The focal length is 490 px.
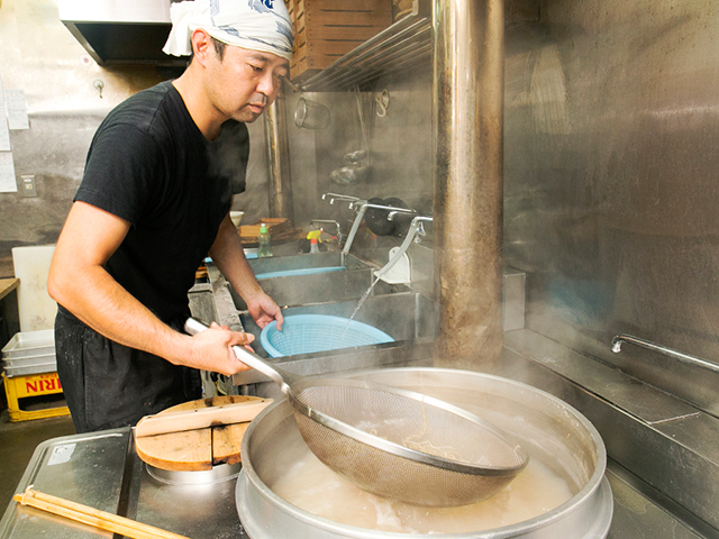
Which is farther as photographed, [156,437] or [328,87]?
[328,87]

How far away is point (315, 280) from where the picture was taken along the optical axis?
2.77m

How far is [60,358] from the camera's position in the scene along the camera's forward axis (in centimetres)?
169

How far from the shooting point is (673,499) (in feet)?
3.15

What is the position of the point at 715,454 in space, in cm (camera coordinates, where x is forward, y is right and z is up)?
(92, 66, -34)

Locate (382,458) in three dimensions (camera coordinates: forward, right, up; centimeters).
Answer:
(72, 3, -28)

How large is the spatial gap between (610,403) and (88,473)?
114 cm

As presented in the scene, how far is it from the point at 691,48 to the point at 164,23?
3.08 metres

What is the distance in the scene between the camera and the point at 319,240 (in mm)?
3594

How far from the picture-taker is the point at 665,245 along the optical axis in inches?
47.9

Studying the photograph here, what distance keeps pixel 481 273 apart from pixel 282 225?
3.23 metres

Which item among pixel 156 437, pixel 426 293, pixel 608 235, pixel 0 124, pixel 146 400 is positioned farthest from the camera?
pixel 0 124

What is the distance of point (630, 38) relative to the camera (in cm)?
127

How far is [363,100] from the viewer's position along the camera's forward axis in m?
3.40

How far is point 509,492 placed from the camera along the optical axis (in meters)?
0.87

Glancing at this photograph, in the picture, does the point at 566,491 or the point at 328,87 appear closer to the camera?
the point at 566,491

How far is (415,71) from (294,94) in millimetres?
2609

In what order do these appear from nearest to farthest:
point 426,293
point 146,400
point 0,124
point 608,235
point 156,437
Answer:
point 156,437, point 608,235, point 146,400, point 426,293, point 0,124

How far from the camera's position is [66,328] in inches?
64.7

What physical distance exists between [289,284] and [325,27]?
1.52 metres

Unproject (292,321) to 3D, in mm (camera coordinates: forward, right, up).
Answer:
(1860, -252, -197)

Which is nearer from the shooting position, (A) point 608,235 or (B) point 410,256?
(A) point 608,235

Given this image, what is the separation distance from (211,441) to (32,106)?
4.57 m
